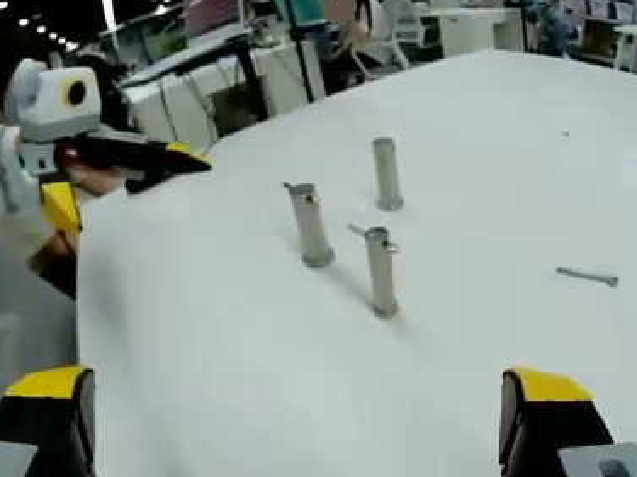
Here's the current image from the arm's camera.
Along the viewing direction, how far away is the loose cotter pin near <583, 275>? (Unit: centimeters)
approx. 21.0 centimetres
Report the depth value at the spot at <376, 474>. (Unit: centimeters)
approx. 14.7 centimetres
Tell me how far into the scene the spot at <67, 411> sits, measured from the camera. (Unit: centimeters)
approx. 6.9 centimetres
